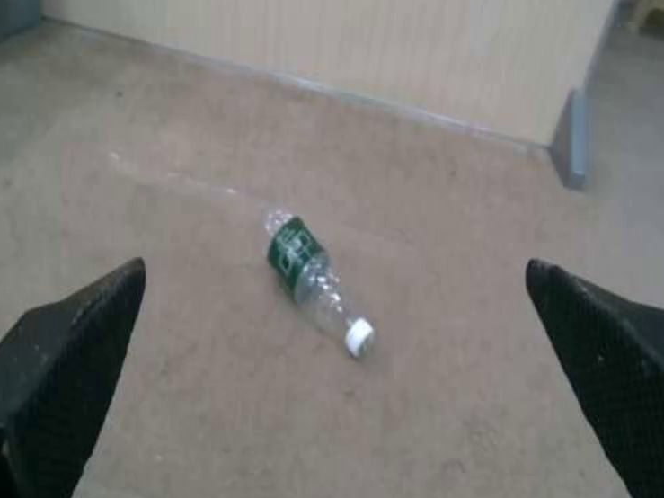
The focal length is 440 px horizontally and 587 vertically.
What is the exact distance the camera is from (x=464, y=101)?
3.453 feet

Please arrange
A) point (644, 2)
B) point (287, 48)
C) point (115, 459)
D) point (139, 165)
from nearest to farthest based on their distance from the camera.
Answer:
point (115, 459) < point (139, 165) < point (287, 48) < point (644, 2)

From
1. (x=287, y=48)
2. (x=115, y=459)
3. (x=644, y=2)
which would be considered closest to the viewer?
(x=115, y=459)

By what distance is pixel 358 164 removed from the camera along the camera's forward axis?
0.824 metres

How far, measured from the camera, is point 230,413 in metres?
0.408

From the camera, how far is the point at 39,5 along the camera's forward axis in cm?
100.9

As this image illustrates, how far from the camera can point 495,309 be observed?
1.991ft

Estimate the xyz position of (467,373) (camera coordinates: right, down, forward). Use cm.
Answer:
(15.6, 10.8, 51.8)

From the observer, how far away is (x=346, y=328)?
0.493m

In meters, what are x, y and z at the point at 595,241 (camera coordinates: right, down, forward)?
(0.455, -0.009, 0.794)

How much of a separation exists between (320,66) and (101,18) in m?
0.550

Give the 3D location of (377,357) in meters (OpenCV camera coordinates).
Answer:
(0.051, 0.092, 0.499)

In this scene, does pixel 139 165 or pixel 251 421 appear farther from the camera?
pixel 139 165

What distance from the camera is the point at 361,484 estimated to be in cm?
39.1

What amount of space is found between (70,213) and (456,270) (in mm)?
541

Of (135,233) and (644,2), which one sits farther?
(644,2)

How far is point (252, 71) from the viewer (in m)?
1.062

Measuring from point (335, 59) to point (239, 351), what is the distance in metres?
0.722

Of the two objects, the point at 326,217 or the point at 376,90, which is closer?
the point at 326,217

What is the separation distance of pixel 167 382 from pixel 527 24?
0.910m

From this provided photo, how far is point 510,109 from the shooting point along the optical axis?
1050 millimetres

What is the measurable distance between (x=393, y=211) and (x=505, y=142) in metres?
0.458

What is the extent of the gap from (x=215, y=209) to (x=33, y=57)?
22.80 inches
